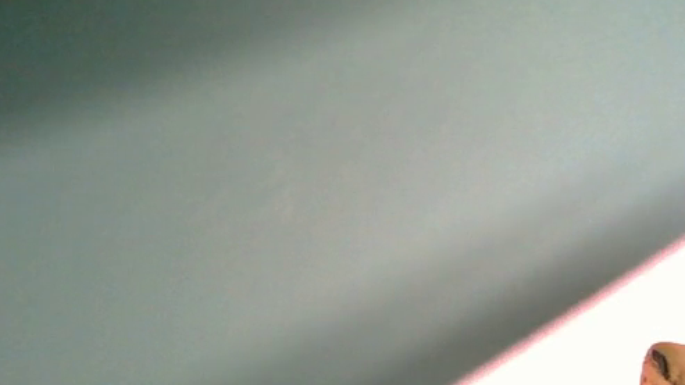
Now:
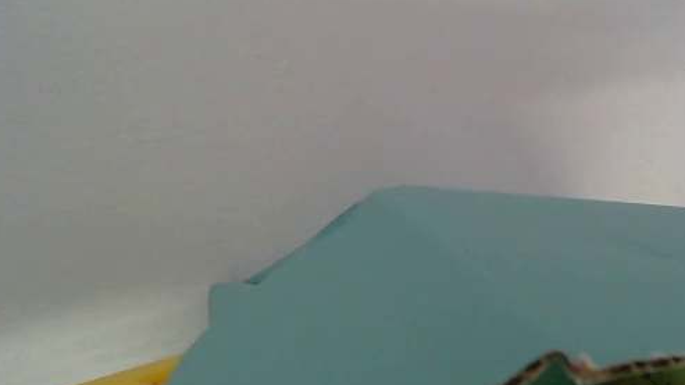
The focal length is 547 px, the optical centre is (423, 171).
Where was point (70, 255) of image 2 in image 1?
out of view
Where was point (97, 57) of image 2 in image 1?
out of view
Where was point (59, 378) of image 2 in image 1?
out of view
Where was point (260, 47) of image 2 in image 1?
out of view
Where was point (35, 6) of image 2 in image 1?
out of view
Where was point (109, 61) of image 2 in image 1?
out of view
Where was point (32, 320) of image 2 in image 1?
out of view
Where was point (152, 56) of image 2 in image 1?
out of view
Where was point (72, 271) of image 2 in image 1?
out of view
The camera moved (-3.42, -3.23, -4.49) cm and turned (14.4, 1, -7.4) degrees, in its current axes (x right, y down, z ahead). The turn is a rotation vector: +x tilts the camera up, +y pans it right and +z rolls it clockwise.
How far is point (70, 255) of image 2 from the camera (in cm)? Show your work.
Same point in image 1: out of view, so can't triangulate
Depth ≈ 13.6 cm
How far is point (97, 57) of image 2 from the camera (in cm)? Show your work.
Same point in image 1: out of view, so can't triangulate
Depth ≈ 14.4 cm
